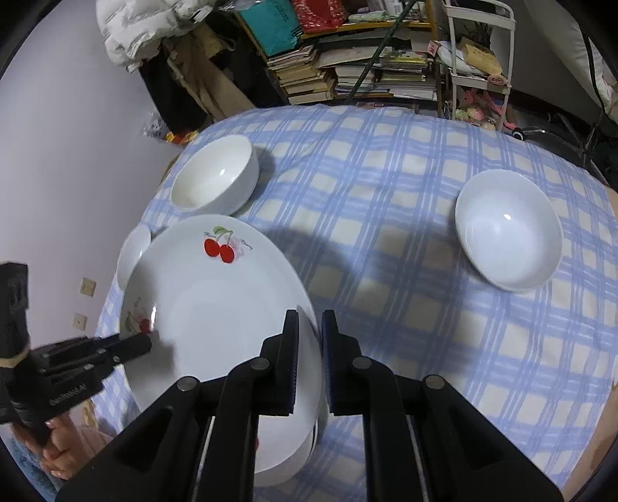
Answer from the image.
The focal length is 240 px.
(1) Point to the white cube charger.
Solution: This photo doesn't show any white cube charger.
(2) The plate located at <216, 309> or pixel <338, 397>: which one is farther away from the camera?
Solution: the plate located at <216, 309>
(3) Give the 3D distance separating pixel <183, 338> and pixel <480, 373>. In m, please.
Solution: about 0.250m
